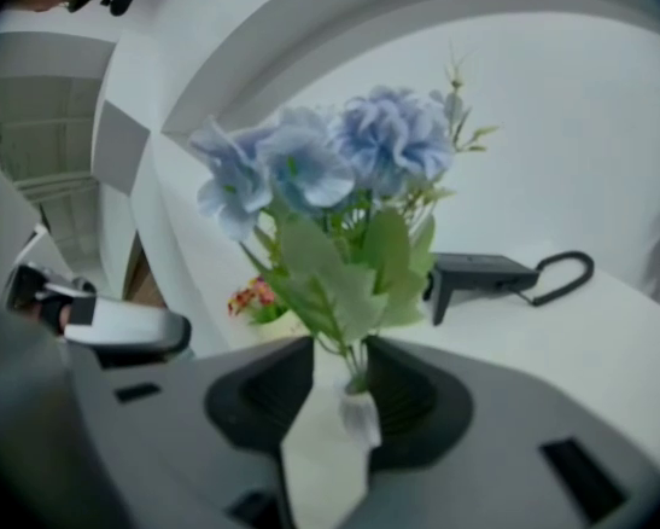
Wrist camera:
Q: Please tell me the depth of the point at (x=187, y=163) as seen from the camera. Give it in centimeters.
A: The point at (x=187, y=163) sits about 43.3 cm away.
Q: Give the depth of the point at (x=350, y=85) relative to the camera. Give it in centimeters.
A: About 29.2 cm.
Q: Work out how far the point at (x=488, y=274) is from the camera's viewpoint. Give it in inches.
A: 8.9 in or so.
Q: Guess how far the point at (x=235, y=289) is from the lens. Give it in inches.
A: 19.8 in or so.
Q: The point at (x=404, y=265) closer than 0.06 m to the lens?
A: No
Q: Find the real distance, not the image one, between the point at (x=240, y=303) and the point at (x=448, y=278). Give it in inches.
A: They're about 16.5 in apart.
